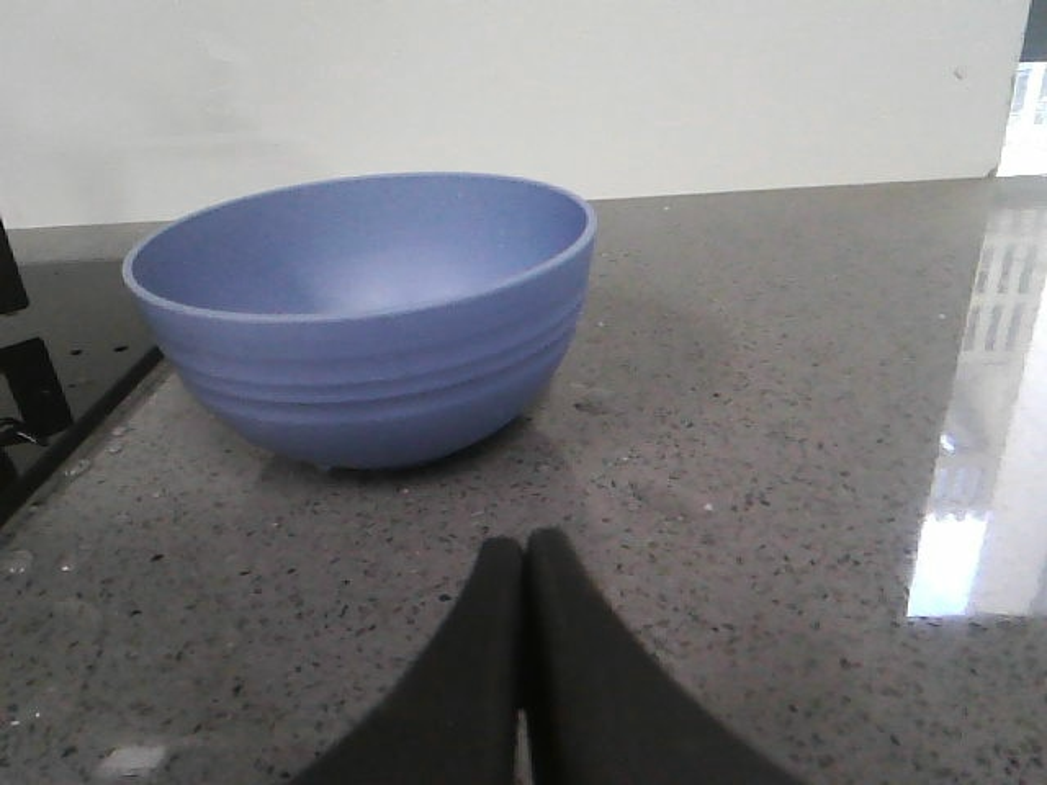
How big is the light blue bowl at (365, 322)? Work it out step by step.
Physical size ≈ 11.8 cm
Edges: (148, 320), (575, 320)
Apparent size = 575 - 148 = 427 px
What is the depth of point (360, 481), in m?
0.264
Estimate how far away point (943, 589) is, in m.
0.207
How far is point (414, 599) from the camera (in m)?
0.213
